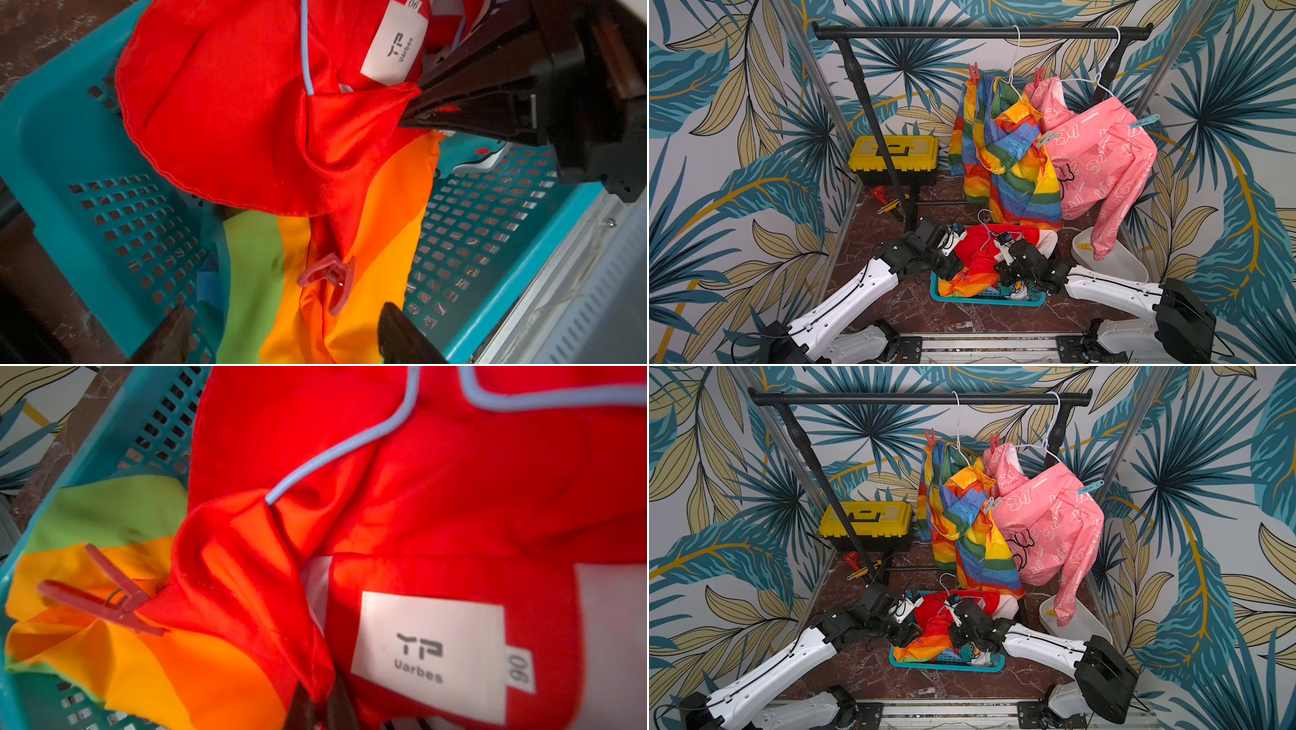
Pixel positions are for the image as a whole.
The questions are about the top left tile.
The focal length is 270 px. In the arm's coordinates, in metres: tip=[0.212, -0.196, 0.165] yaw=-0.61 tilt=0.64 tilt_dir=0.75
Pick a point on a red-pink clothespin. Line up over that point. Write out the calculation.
Red-pink clothespin: at (329, 276)
Spot straight below the gripper: (271, 278)
Offset right in the image ≈ 0.034 m
Offset up in the image ≈ -0.002 m
Image right, in the arm's axes = (cos(yaw), sin(yaw)) = (cos(-0.61), sin(-0.61)) = (0.820, -0.573)
Image up, in the arm's axes = (-sin(yaw), cos(yaw)) = (0.573, 0.820)
Move = offset right × image right + offset up × image up = 0.034 × (0.820, -0.573) + (-0.002) × (0.573, 0.820) = (0.027, -0.021) m
Target = tip + move = (0.212, -0.196) + (0.027, -0.021) = (0.239, -0.217) m
Length of the move = √(0.027² + (-0.021)²) = 0.034 m
Lined up to begin with (within 0.02 m)? 0.034 ≥ 0.02, so no
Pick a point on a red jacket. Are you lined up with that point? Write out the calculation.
Red jacket: at (233, 89)
Spot straight below the gripper: (271, 278)
Offset right in the image ≈ -0.022 m
Offset up in the image ≈ 0.099 m
Image right, in the arm's axes = (cos(yaw), sin(yaw)) = (cos(-0.61), sin(-0.61)) = (0.820, -0.573)
Image up, in the arm's axes = (-sin(yaw), cos(yaw)) = (0.573, 0.820)
Move = offset right × image right + offset up × image up = -0.022 × (0.820, -0.573) + 0.099 × (0.573, 0.820) = (0.039, 0.094) m
Target = tip + move = (0.212, -0.196) + (0.039, 0.094) = (0.251, -0.102) m
Length of the move = √(0.039² + 0.094²) = 0.102 m
Lined up (within 0.02 m)? 0.102 ≥ 0.02, so no
